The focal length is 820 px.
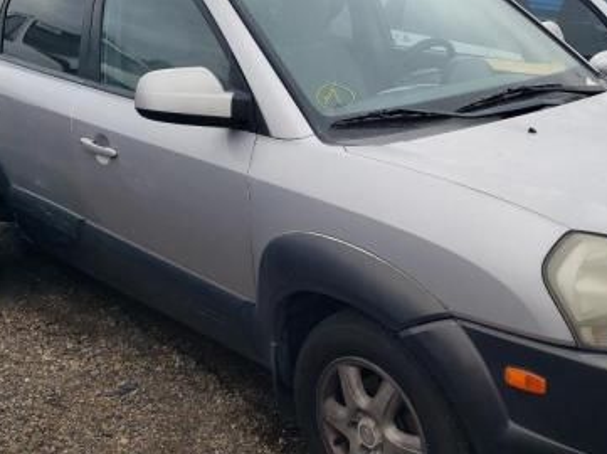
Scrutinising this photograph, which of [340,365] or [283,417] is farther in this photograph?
[283,417]

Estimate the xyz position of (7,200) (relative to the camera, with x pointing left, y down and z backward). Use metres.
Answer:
(1.41, -0.12, -4.08)

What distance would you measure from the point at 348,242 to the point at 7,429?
1.66 metres

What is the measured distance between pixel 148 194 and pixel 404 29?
3.62ft

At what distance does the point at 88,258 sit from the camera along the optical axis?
360 centimetres

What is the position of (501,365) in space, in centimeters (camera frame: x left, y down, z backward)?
(-47, 33, -191)

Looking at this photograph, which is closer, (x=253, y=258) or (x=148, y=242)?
(x=253, y=258)

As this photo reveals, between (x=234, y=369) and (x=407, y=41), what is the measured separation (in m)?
1.53

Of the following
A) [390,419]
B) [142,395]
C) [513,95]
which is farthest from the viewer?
[142,395]

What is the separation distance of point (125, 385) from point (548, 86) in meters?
2.03

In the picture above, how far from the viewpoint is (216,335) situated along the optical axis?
9.82 feet

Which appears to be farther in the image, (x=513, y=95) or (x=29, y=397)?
(x=29, y=397)

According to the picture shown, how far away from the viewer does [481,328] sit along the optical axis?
6.33ft

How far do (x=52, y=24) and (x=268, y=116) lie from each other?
5.31 feet

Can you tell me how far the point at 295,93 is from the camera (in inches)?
99.9

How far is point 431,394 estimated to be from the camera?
2085 mm

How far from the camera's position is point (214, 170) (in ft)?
8.84

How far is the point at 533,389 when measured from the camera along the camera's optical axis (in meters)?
1.88

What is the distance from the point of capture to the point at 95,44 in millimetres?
3369

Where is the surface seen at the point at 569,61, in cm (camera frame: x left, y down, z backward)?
(-105, -66, -315)

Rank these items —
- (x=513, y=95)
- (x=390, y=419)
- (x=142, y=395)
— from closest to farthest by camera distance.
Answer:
(x=390, y=419) < (x=513, y=95) < (x=142, y=395)

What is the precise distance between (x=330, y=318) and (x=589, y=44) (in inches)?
126

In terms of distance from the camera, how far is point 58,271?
4614 mm
